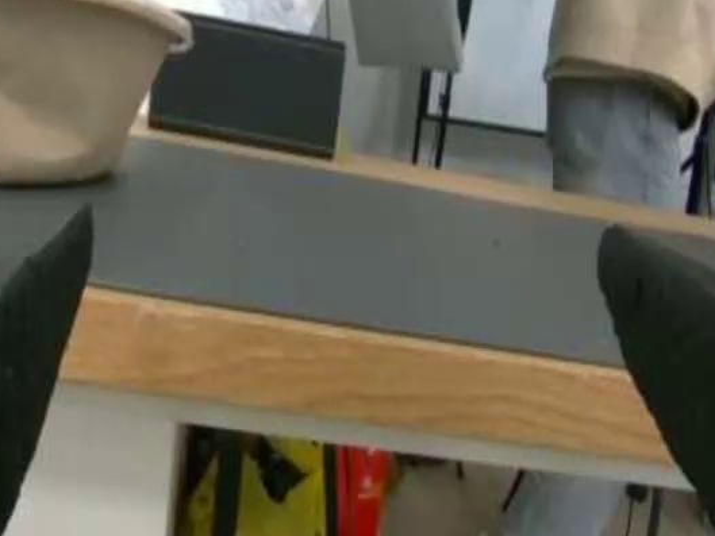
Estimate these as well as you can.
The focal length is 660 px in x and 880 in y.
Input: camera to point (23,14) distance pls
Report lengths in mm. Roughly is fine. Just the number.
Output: 249
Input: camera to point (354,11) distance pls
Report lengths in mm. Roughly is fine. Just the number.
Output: 2199
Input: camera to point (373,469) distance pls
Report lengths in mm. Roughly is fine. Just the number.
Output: 1415
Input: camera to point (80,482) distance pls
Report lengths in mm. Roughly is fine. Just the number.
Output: 915
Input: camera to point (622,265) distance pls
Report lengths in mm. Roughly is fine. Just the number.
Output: 128
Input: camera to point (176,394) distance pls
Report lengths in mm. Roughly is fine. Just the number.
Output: 209
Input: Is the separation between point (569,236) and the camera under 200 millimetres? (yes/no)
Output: no
